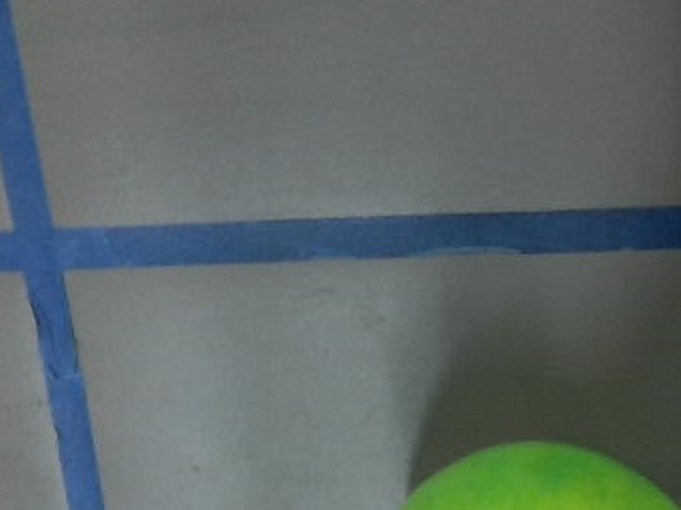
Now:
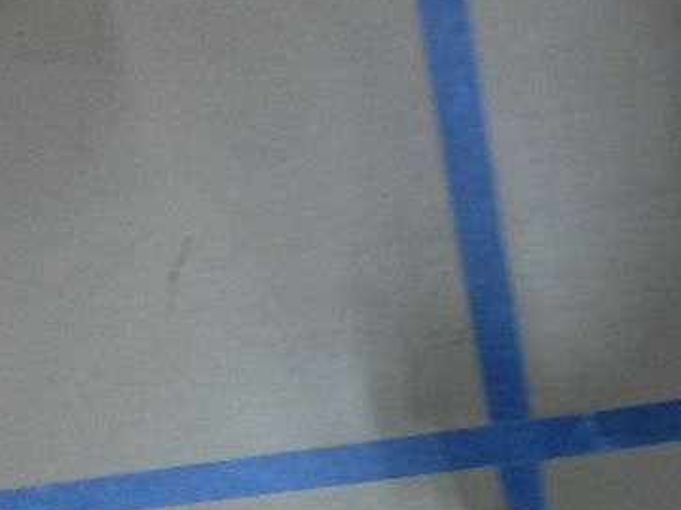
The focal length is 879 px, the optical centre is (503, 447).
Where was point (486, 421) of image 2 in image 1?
[8, 226]
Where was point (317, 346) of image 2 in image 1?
out of view
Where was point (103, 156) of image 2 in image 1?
out of view
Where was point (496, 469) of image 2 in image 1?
[14, 272]
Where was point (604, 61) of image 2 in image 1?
out of view
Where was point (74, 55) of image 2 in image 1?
out of view
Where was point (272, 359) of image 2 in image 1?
out of view
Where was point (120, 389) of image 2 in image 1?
out of view
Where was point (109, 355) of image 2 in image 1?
out of view
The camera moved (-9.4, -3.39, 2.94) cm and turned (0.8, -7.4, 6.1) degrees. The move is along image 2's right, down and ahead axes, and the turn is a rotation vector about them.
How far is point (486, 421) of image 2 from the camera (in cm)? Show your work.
Match in image 1: (8, 226)
Lens distortion: small
With the camera's turn undone = (8, 226) rotated by (-0.8, 7.4, -6.1) degrees = (131, 297)
Parallax in x = 131 - 486 = -355 px
Pixels from centre = 131 - 503 = -372 px
Depth = (focal length * move right - pixels from centre * move ahead) / parallax = (879 * (-9.4) - (-372) * 2.94) / (-355) = (-8262.6 - (-1093.68)) / (-355) = -7168.92 / (-355) = 20.2 cm
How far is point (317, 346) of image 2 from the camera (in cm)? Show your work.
Match in image 1: out of view, so can't triangulate
Depth by eye ~ 19.7 cm
